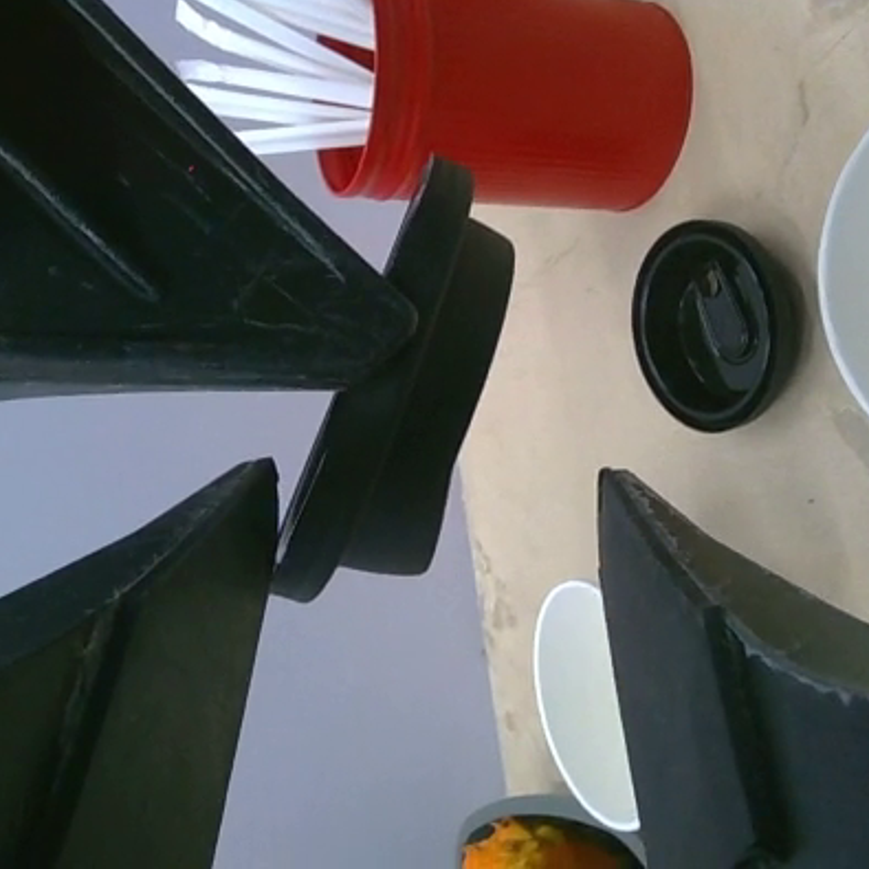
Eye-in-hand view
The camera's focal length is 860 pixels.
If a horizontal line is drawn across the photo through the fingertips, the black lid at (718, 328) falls above it.
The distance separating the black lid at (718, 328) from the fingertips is 25.7 centimeters.
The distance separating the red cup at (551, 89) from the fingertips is 26.3 centimeters.
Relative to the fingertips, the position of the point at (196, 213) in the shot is higher.
